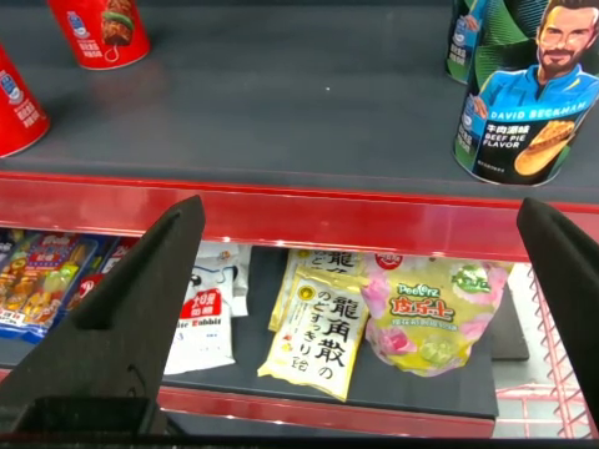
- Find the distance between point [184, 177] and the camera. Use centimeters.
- Approximately 27.8 centimeters.
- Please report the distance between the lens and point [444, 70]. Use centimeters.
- Approximately 34.2 centimeters.
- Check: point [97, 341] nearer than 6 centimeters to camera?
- No.
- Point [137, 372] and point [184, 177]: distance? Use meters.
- Approximately 0.205 meters.
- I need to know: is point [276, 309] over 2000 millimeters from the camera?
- No.
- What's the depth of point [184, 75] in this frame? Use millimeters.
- Approximately 377 millimeters.
